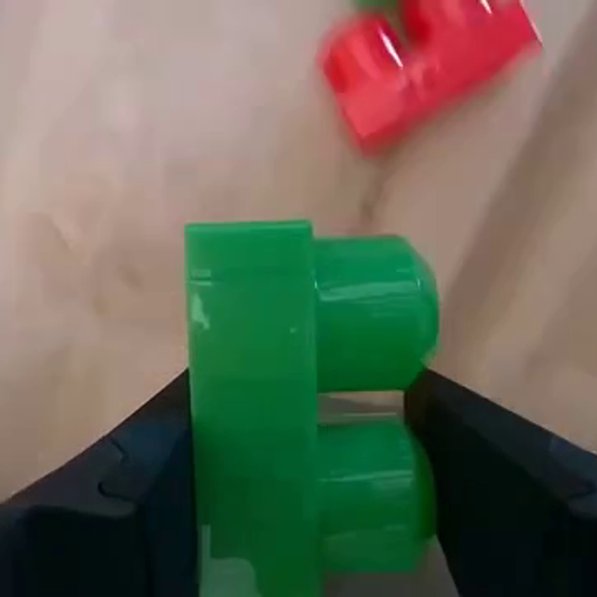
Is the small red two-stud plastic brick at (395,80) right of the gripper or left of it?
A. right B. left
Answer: A. right
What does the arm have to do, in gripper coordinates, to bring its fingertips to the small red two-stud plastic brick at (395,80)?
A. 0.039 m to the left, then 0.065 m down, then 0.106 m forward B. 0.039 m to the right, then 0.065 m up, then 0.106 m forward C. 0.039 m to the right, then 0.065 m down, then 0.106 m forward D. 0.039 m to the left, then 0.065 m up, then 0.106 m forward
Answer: B. 0.039 m to the right, then 0.065 m up, then 0.106 m forward
